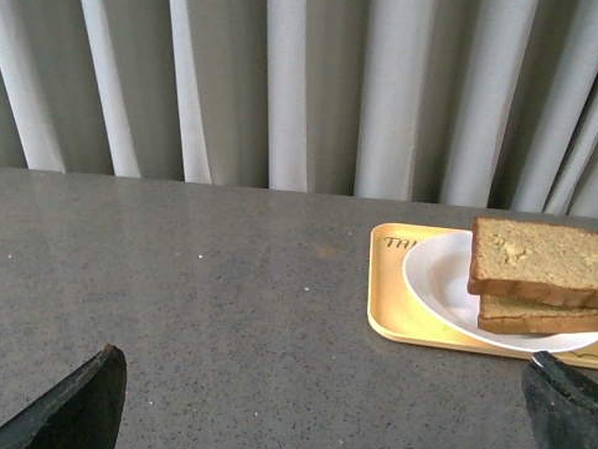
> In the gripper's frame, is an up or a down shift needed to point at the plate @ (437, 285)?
Down.
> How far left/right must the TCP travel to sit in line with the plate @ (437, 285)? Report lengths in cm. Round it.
16 cm to the right.
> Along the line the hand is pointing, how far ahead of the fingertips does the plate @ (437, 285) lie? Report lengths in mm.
Around 357 mm.
